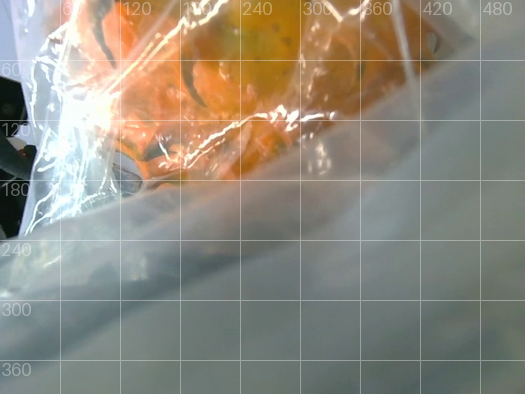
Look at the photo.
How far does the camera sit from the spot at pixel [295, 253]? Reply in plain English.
Depth: 10.4 cm.
